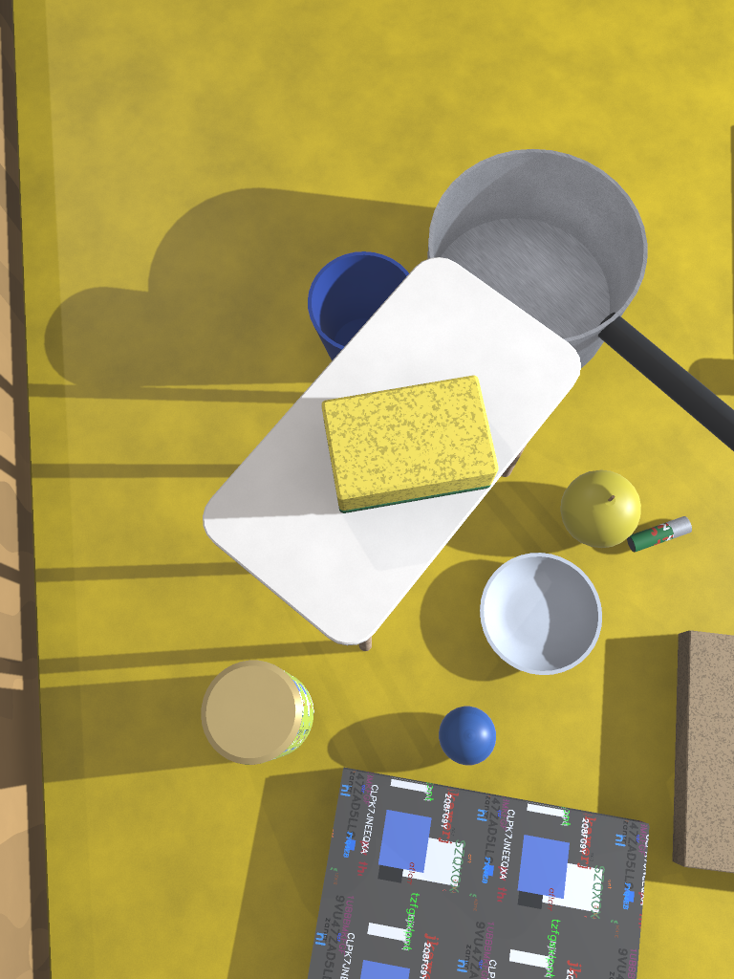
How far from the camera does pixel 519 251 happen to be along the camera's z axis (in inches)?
30.88

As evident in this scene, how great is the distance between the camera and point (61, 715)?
68.7 cm

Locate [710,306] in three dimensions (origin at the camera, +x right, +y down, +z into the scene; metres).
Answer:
(0.302, -0.161, 0.774)

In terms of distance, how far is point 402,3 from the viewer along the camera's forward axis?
860 mm

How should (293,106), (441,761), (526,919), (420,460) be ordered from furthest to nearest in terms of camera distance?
(293,106) > (441,761) > (526,919) > (420,460)

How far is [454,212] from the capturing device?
2.428 feet

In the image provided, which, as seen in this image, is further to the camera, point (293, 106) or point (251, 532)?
point (293, 106)

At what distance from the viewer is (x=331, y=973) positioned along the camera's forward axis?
0.617 metres

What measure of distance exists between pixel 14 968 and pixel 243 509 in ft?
1.255

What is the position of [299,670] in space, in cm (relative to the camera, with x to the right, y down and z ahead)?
(-5.3, 14.3, 69.5)

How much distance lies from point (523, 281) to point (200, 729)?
46.6 centimetres

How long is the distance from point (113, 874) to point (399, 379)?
0.429 metres

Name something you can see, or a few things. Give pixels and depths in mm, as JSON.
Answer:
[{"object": "sponge", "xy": [409, 444], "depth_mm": 486}, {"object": "ball", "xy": [467, 735], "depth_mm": 640}]

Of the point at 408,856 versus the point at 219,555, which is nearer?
the point at 408,856

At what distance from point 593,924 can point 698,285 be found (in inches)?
20.86

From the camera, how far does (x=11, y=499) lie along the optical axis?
729 millimetres

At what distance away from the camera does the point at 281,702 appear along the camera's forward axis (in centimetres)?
57.0

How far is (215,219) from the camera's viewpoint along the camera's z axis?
0.799 meters
